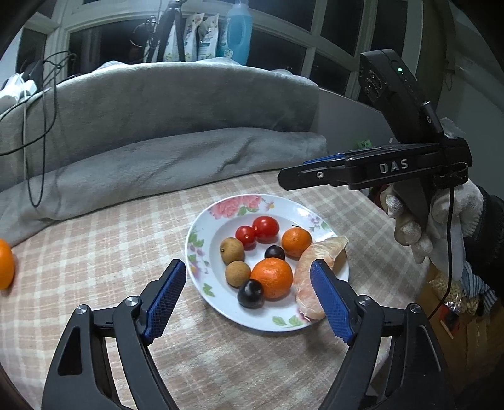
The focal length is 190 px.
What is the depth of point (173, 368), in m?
0.113
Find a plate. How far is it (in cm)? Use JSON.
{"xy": [219, 221], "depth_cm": 22.7}
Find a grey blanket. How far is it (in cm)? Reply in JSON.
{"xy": [167, 164], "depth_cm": 27.4}
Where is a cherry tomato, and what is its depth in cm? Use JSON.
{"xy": [266, 228], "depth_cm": 22.4}
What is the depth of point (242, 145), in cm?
33.4
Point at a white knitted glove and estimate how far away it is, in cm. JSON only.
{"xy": [408, 228], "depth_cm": 13.0}
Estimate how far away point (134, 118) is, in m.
0.233
